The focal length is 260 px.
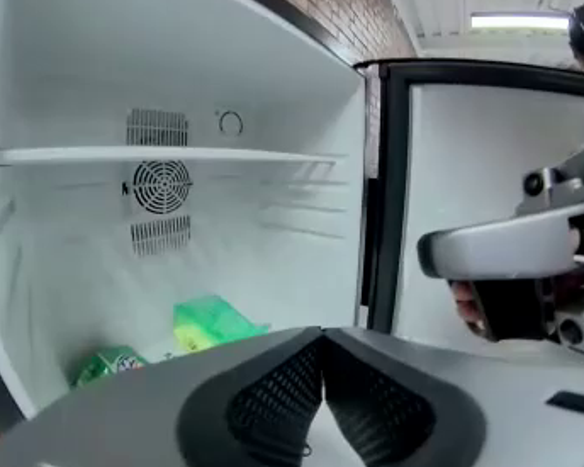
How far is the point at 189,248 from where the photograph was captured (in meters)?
0.389

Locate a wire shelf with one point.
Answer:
(158, 157)

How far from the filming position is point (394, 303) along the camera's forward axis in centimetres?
34.9

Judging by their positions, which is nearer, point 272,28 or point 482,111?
point 272,28

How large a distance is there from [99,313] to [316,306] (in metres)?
0.314

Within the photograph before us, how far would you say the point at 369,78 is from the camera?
11.56 inches

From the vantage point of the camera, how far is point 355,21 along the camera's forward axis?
1036 millimetres

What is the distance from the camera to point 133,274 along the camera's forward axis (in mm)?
326

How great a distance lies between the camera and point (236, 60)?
240mm

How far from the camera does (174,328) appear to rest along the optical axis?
38.1 centimetres

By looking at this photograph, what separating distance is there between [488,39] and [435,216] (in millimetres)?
3773

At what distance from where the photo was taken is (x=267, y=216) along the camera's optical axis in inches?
17.54

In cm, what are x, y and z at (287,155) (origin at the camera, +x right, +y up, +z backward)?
(-0.6, 9.6, -30.5)

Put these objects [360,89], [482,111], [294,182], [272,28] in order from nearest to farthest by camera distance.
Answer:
[272,28], [482,111], [360,89], [294,182]

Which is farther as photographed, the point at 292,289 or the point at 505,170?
the point at 292,289

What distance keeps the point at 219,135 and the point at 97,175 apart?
0.197 meters

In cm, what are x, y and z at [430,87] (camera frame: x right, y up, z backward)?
(17.5, 18.3, -26.6)

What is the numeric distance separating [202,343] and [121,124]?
30.3 centimetres
